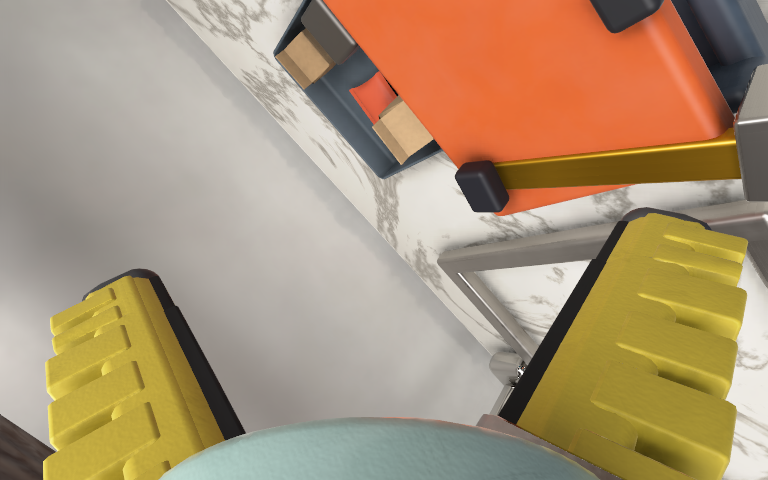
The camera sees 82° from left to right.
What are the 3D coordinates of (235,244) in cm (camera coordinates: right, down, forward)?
(-26.0, 0.8, 77.1)

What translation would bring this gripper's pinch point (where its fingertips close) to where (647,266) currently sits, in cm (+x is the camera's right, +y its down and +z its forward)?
(4.9, -0.7, -3.4)

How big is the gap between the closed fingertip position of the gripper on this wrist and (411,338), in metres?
0.836

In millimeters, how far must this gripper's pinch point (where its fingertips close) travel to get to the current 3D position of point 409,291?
831

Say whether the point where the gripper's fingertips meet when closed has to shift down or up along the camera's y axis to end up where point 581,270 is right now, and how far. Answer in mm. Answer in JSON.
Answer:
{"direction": "down", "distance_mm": 28}

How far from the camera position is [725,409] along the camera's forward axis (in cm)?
5.7

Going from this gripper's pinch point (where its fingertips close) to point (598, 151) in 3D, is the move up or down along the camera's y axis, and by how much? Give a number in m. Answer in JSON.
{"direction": "up", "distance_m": 0.069}

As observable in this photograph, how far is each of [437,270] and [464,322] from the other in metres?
0.161

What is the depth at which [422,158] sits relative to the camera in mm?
541

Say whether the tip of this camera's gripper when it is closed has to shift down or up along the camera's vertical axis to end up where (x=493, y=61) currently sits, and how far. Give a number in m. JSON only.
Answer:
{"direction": "up", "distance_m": 0.126}

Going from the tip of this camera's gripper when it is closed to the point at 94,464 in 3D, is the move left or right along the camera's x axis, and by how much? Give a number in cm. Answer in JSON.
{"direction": "left", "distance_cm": 4.3}

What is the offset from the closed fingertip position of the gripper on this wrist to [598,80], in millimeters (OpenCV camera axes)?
(121, -103, 132)

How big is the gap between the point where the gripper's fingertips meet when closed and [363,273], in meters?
0.776

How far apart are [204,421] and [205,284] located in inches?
28.43

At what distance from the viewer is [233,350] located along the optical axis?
29.41 inches

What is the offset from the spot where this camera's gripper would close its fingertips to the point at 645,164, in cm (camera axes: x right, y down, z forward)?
(15.8, -5.8, 14.9)

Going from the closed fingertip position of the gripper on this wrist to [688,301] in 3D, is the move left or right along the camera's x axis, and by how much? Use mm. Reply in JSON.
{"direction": "right", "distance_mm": 51}

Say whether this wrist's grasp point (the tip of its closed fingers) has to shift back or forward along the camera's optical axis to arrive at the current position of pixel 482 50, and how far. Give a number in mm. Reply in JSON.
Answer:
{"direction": "forward", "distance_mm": 162}

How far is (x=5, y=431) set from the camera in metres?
0.442

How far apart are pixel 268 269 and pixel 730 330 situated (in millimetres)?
772
